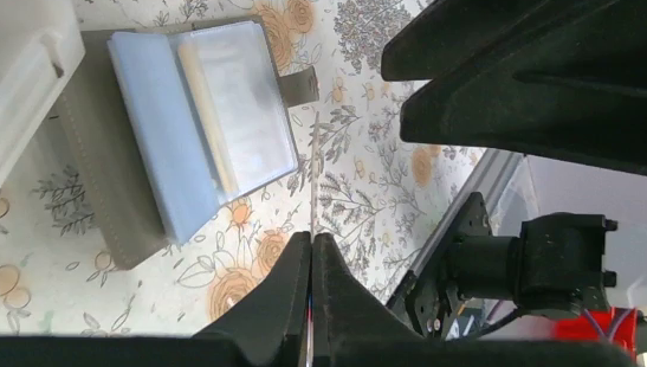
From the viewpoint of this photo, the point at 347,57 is 16 in away.
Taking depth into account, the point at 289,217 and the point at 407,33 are 7 in apart.
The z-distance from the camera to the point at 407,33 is 7 in.
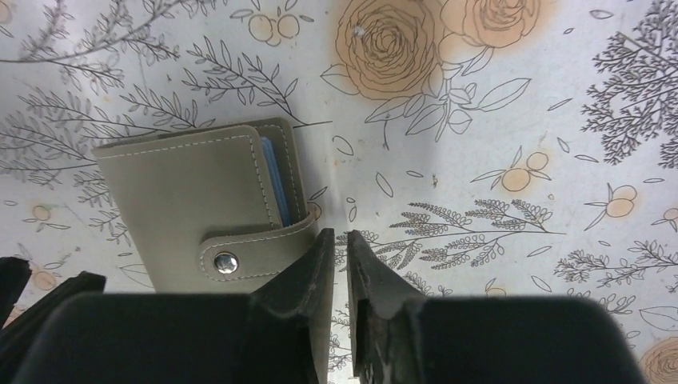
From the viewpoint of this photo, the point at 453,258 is 6 in away.
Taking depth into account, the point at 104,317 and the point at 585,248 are 7 in apart.
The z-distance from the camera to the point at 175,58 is 5 in.
